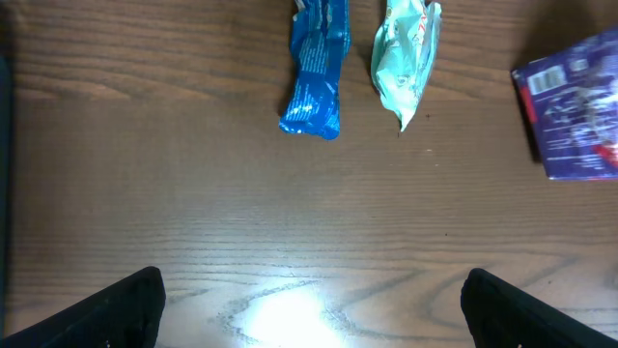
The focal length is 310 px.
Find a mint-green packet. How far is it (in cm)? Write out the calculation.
Location: (408, 32)
Endpoints: (372, 58), (432, 69)
Span in pixels = √((432 - 372)² + (69 - 58)²) = 61 px
Real span ≈ 5.8 cm
Depth = focal length × real span / span in pixels = 310 × 5.8 / 61 = 29.5 cm
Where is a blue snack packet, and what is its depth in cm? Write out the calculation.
Location: (567, 82)
Endpoints: (565, 50), (565, 179)
Span in pixels = 179 - 50 = 129 px
Real span ≈ 12.5 cm
Depth = focal length × real span / span in pixels = 310 × 12.5 / 129 = 30.0 cm
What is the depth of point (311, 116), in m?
0.278
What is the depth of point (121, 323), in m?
0.078
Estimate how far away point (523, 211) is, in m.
0.348
